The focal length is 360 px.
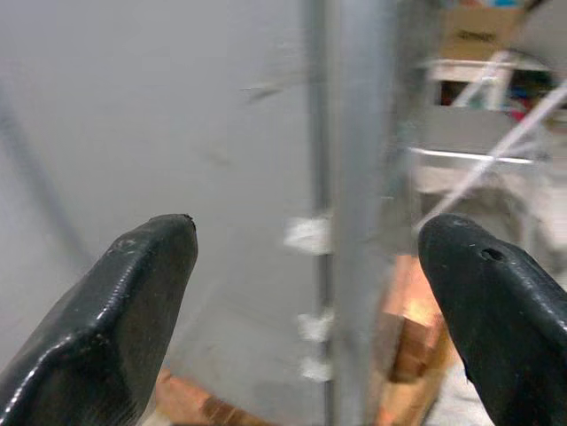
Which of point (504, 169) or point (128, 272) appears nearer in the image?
point (128, 272)

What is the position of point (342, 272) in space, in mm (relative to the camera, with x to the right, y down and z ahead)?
(50, 53, 320)

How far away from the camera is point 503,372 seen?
0.068 meters

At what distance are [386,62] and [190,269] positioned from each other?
19.0 cm

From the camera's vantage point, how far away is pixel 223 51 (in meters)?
0.252

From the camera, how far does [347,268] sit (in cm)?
31.6

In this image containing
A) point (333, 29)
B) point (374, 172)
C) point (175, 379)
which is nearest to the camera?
point (333, 29)

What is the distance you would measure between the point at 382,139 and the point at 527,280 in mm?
203

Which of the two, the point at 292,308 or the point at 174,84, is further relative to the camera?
the point at 292,308

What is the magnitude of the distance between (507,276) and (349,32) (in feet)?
0.594

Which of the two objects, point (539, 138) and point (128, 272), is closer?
point (128, 272)

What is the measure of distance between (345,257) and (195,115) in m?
0.172

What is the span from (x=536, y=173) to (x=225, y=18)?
925 mm

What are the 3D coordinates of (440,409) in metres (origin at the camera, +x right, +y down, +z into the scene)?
(0.364, 0.460, 0.845)

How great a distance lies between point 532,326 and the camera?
0.060 metres

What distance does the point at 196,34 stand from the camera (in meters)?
0.255

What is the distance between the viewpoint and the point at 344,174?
0.856 feet

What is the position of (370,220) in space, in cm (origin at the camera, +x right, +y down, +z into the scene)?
(6.8, 0.6, 28.9)

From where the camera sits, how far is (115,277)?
0.213 feet

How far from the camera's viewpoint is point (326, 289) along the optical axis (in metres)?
0.338

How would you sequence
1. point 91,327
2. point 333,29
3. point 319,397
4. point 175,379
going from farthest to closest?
point 175,379 → point 319,397 → point 333,29 → point 91,327

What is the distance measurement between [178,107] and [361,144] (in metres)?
0.159

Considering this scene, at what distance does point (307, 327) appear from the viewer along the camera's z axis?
38.6cm
